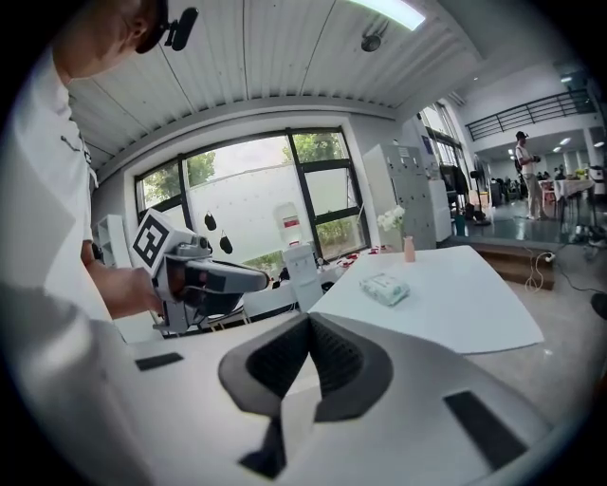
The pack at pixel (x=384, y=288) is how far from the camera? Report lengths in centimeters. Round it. 46
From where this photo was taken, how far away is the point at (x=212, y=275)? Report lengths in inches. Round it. 6
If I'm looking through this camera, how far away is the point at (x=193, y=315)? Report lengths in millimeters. 161
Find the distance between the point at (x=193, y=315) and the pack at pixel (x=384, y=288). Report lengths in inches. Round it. 21
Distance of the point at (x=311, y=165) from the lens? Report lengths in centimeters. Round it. 207
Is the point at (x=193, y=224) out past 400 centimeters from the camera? no
